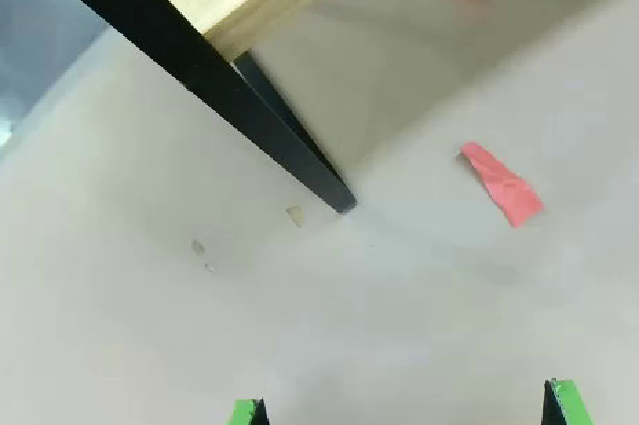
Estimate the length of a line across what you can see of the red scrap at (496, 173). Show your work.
Actual size ≈ 4.7 cm
Opposite edges: (475, 143), (529, 218)
Size in the image = √((529 - 475)² + (218 - 143)²) = 92 px
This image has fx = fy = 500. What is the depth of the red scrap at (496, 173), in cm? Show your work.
Depth = focal length × actual size / size in the image = 500 × 4.7 / 92 = 25.5 cm
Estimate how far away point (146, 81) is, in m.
0.293
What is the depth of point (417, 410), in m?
0.234
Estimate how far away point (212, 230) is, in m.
0.267
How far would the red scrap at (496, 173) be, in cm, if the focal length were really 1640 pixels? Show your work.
Depth = focal length × actual size / size in the image = 1640 × 4.7 / 92 = 83.8 cm
